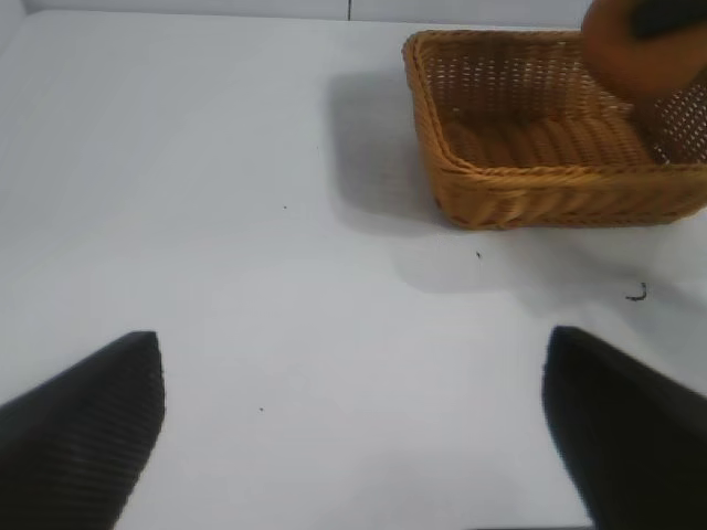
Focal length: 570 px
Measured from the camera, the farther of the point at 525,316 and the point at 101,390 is the point at 525,316.
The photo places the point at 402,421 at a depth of 37.4cm.
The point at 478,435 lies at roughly 37.2cm from the camera.
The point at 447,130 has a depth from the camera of 55.5cm.
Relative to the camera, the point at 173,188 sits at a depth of 49.0cm.
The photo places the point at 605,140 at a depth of 55.3cm.
